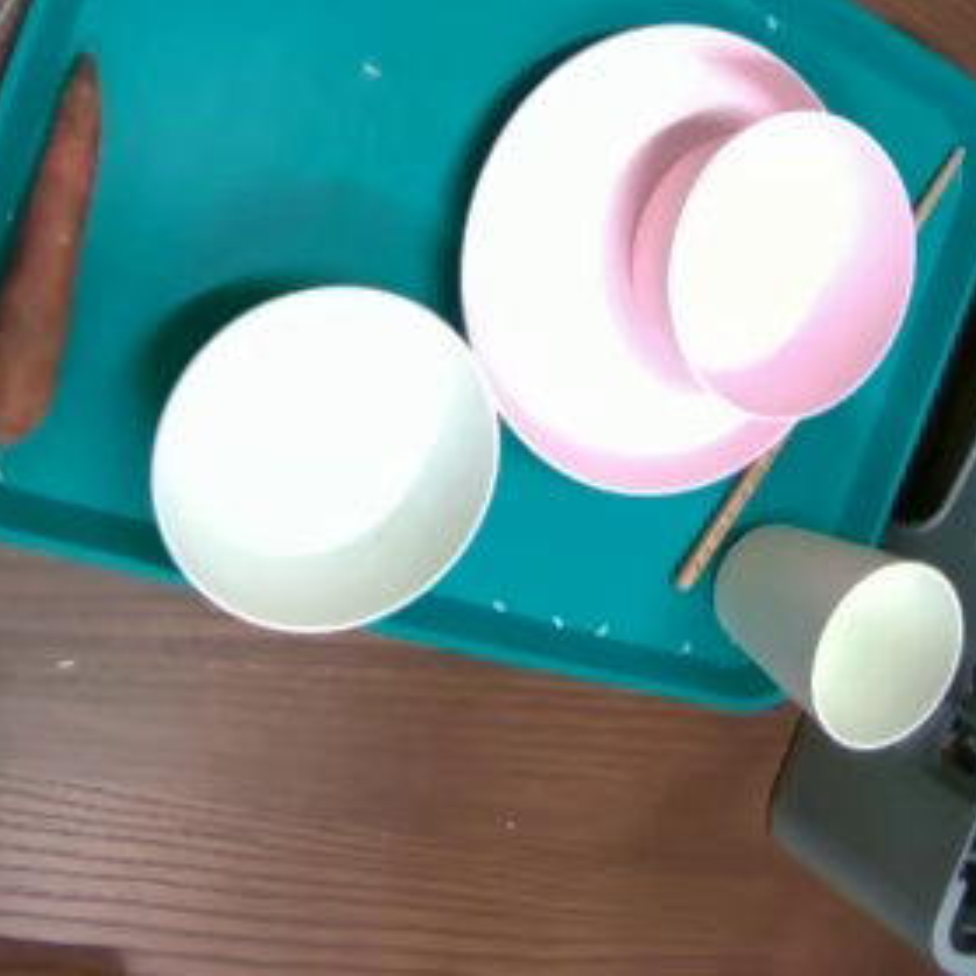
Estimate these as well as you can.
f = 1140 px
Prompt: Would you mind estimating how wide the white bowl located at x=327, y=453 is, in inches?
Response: 4.7

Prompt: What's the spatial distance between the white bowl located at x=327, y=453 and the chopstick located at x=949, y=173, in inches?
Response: 12.5

